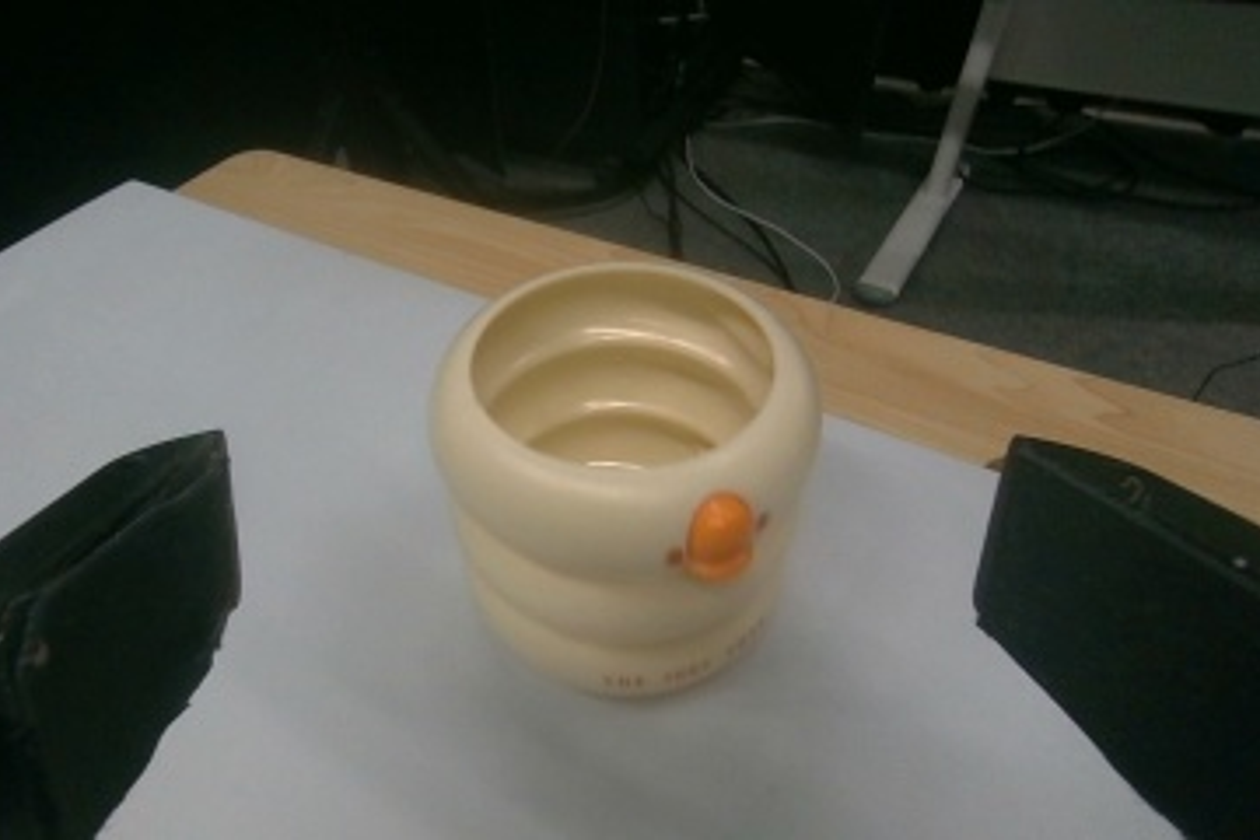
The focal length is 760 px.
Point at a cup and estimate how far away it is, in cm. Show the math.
Pixel: (628, 411)
Endpoints: (624, 264), (624, 694)
Span in the image = 694 - 264 = 430 px
Physical span ~ 12.4 cm
Distance from the camera = focal length * physical span / span in the image = 760 * 12.4 / 430 = 21.9 cm
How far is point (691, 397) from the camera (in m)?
0.22
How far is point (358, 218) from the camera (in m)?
0.48
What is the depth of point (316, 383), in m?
0.35
